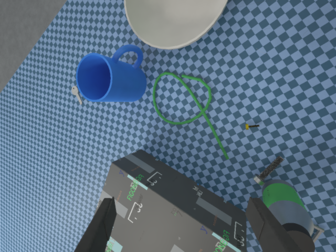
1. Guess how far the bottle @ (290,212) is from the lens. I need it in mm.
205 mm.
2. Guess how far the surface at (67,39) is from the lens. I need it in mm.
420 mm.
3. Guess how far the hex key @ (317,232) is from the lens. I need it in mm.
267 mm.
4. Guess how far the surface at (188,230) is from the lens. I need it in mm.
252 mm.
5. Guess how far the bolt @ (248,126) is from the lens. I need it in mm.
284 mm.
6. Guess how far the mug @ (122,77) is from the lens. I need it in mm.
282 mm.
